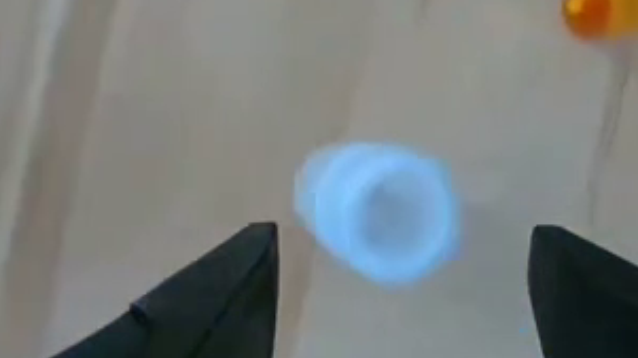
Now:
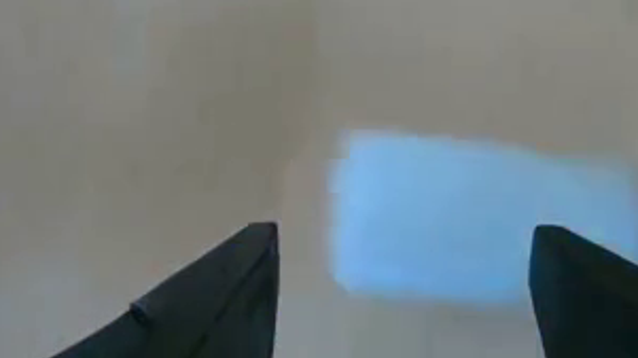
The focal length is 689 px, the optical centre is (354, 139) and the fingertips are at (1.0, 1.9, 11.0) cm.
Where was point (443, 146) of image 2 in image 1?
[438, 170]
